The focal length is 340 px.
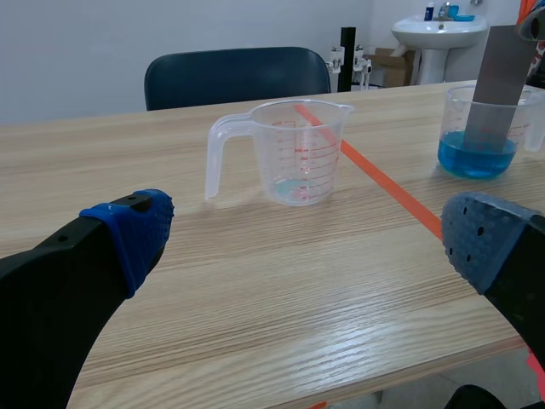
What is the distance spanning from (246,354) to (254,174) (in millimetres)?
240

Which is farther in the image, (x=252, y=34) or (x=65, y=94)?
(x=252, y=34)

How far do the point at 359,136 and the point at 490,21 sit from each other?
2.497 metres

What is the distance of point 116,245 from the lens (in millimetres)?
87

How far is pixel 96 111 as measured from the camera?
163.2 cm

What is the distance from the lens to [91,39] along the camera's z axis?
1.471 metres

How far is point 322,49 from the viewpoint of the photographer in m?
2.112

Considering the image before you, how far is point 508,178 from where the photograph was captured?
0.380 meters

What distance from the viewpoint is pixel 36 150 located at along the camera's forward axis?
48.0cm

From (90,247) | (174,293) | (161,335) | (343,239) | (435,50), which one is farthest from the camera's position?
(435,50)

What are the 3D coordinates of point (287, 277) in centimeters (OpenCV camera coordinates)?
(0.9, 5.0, 25.3)

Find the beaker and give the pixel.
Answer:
(477,145)

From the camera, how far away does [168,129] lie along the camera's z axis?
541 millimetres

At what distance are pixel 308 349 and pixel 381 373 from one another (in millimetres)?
43

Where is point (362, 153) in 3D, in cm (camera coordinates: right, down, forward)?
(11.6, -7.6, 44.7)

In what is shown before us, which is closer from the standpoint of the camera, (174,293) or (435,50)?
(174,293)

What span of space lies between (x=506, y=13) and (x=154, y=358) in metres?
2.894

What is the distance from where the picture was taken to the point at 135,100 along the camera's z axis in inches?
66.66
